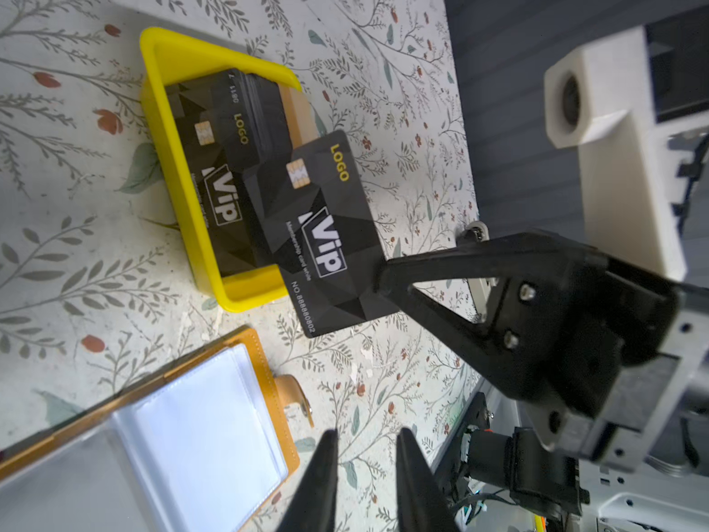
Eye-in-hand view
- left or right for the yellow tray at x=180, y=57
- Left
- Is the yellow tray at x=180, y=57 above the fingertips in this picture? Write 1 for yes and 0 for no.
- 1
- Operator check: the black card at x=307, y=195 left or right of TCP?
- Left
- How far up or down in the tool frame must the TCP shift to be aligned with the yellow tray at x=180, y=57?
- 109 millimetres up
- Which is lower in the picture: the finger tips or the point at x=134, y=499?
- The point at x=134, y=499
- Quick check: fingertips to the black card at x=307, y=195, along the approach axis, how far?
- 83 millimetres
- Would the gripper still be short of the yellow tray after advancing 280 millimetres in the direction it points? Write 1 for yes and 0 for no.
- 0
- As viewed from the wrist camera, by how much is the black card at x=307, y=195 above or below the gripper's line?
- 53 millimetres up
